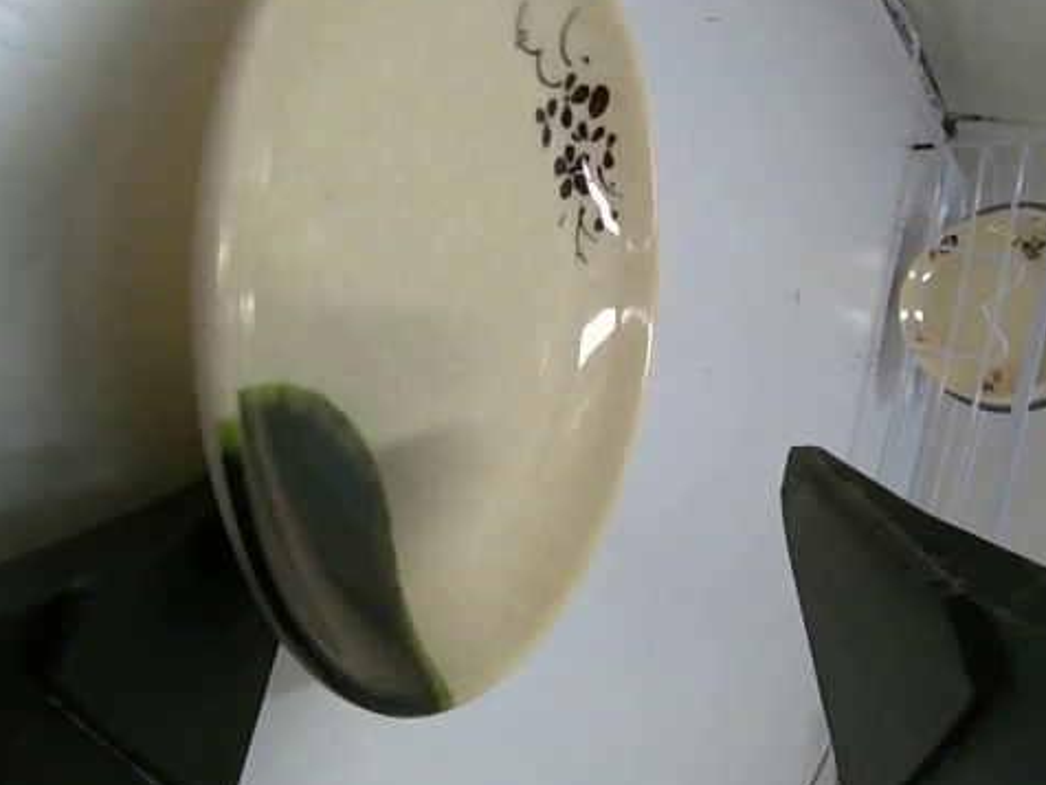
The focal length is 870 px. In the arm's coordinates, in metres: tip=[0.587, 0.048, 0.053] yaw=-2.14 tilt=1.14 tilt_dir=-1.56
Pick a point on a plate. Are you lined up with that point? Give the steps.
Plate: pixel (436, 227)
Going straight down, the gripper lands at: (407, 429)
Gap right in the picture ≈ 0.012 m
Gap up in the picture ≈ 0.036 m
Picture right, in the arm's axes = (cos(yaw), sin(yaw)) = (cos(-2.14), sin(-2.14)) = (-0.539, -0.842)
Picture up, in the arm's axes = (-sin(yaw), cos(yaw)) = (0.842, -0.539)
Move = gap right * picture right + gap up * picture up = 0.012 * (-0.539, -0.842) + 0.036 * (0.842, -0.539) = (0.024, -0.030) m
Target = tip + move = (0.587, 0.048) + (0.024, -0.030) = (0.611, 0.018) m
Distance to move = sqrt(0.024^2 + (-0.030)^2) = 0.038 m
Lined up (within 0.02 m)? 0.038 >= 0.02, so no
